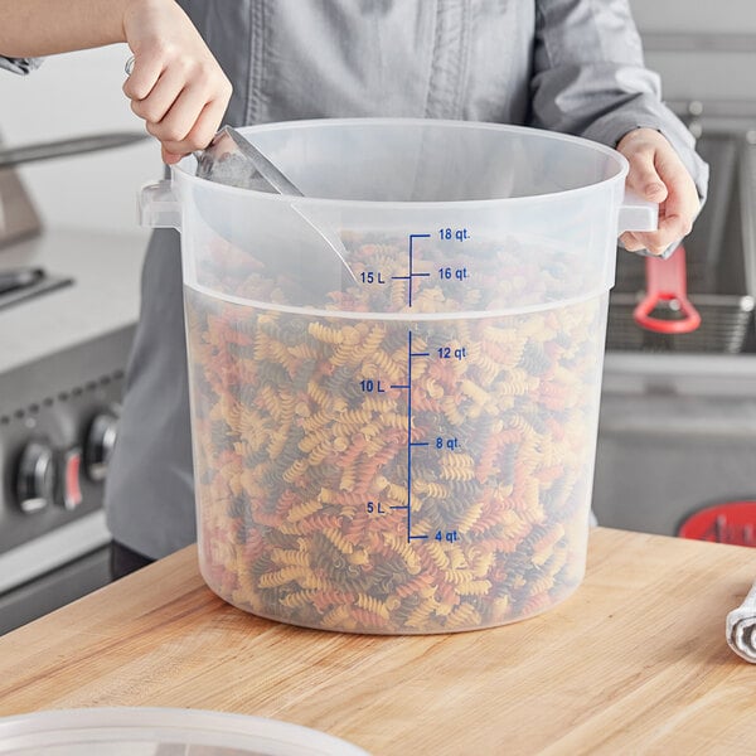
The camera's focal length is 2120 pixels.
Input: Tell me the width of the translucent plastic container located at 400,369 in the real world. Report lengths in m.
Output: My estimate is 0.37 m.
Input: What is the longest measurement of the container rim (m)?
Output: Roughly 0.34 m at its longest.
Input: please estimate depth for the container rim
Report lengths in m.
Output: I'd estimate 1.45 m.
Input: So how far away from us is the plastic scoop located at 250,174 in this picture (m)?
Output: 1.54 m, roughly.
